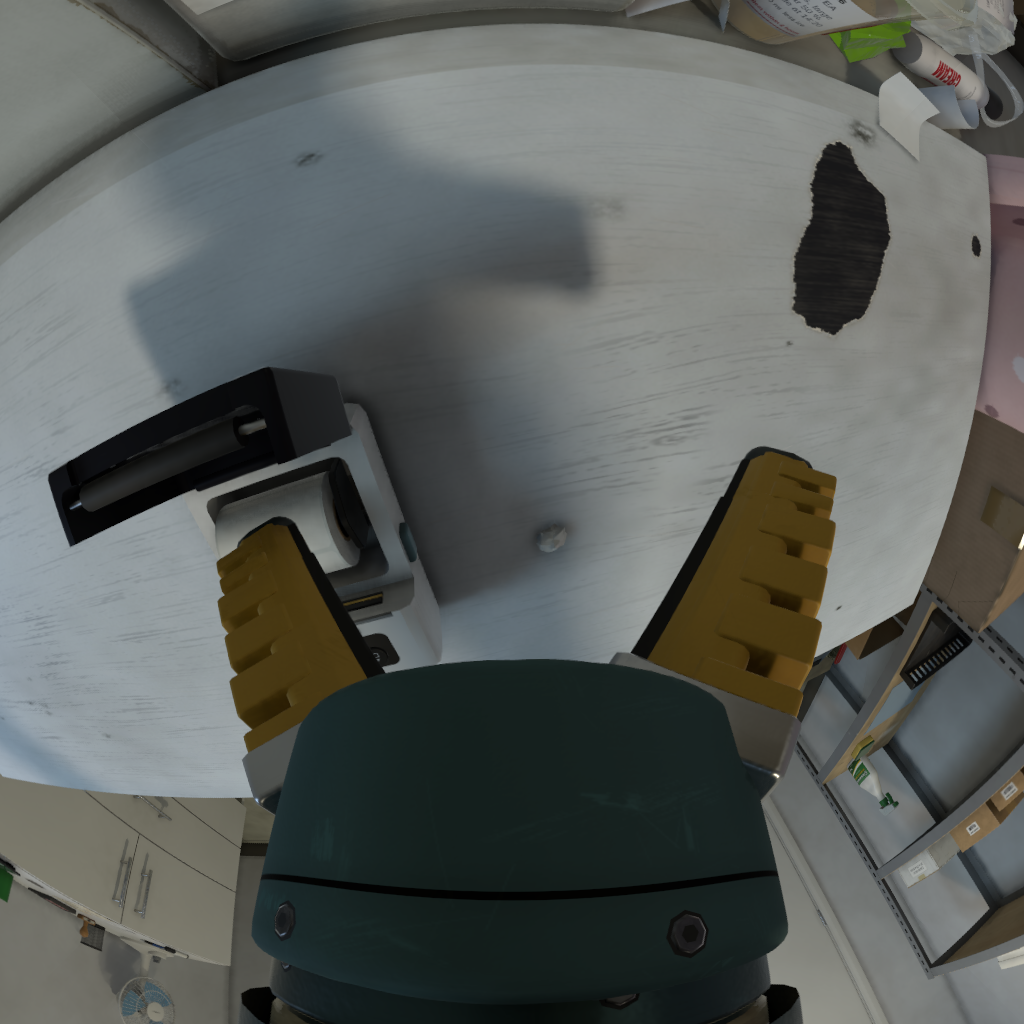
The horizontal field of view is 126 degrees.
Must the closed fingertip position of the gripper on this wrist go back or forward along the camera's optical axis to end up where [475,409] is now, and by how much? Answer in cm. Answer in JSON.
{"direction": "forward", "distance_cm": 8.4}

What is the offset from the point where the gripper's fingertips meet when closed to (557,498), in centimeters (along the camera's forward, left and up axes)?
(11.4, -2.1, 1.1)

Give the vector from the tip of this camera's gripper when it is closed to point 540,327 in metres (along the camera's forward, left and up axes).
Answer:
(0.072, -0.011, 0.084)

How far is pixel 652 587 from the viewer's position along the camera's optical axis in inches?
10.85

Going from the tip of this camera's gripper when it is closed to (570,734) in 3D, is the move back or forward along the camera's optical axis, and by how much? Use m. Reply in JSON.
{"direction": "back", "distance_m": 0.080}

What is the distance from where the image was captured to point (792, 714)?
49mm

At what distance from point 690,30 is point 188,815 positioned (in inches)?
80.26

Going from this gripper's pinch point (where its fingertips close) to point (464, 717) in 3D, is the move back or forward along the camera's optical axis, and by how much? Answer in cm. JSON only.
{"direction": "back", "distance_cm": 7.8}

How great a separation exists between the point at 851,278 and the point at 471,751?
30.1 centimetres

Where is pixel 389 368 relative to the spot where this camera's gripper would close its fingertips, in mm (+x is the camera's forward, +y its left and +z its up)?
(68, 53, 65)

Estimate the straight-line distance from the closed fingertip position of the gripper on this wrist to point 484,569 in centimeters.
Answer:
13.1

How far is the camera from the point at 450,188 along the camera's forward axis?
0.154 metres

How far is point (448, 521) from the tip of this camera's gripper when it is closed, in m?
0.114

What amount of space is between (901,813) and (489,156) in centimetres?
238.6

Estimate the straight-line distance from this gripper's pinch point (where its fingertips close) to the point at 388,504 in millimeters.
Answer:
86

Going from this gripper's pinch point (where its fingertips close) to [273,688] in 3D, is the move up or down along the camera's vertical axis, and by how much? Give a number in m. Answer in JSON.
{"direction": "down", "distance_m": 0.025}

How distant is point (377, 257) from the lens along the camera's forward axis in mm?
163

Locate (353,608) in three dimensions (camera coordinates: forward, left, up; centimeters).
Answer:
(18.5, 6.6, -4.0)

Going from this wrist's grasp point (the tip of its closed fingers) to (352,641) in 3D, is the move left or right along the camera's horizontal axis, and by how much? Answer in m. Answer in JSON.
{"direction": "left", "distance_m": 0.029}

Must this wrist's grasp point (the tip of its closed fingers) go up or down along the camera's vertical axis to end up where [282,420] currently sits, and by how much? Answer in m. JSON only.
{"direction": "up", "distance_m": 0.025}
